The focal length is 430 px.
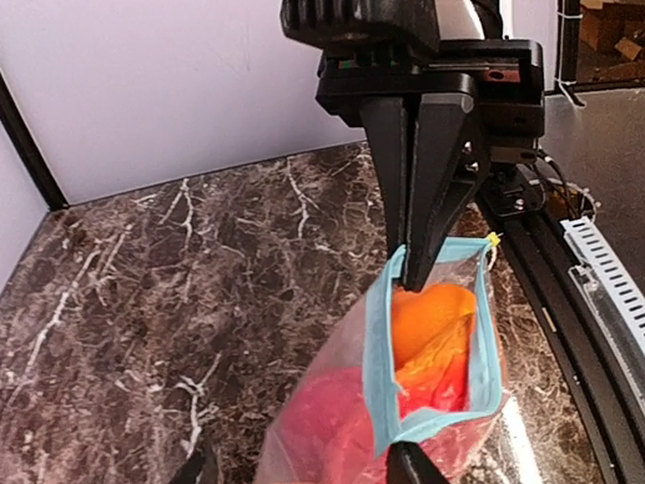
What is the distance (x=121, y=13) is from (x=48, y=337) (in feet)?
1.635

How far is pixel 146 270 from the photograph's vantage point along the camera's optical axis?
1.717 feet

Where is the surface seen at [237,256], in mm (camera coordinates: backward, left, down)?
(-513, 103, 18)

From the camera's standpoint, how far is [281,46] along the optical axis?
62.4 centimetres

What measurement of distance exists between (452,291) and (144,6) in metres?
0.633

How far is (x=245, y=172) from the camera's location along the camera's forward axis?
0.659 m

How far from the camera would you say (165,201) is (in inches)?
25.15

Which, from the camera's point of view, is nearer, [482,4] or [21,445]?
[482,4]

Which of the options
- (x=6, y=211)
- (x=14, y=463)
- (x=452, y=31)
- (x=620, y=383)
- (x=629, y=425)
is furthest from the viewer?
(x=6, y=211)

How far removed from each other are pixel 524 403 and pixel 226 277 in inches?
13.58

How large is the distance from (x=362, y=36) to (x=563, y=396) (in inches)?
13.32

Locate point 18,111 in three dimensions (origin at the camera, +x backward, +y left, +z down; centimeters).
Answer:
(-63.4, 56.9, -24.3)

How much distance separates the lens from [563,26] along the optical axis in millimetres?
604

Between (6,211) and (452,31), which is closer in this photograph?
(452,31)

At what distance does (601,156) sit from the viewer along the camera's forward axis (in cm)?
53.1

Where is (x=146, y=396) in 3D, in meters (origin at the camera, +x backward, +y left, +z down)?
(-0.382, 0.172, 0.154)

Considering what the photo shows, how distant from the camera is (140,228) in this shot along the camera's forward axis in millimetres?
597

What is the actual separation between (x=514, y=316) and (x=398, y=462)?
343mm

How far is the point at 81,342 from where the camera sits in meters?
0.445

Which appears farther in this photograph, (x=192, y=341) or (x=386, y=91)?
(x=192, y=341)

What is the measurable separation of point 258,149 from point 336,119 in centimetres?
14.7

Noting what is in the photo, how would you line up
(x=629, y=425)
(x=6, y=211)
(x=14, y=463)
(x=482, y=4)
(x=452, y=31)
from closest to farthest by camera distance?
(x=452, y=31) → (x=482, y=4) → (x=629, y=425) → (x=14, y=463) → (x=6, y=211)

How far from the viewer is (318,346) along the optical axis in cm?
39.9
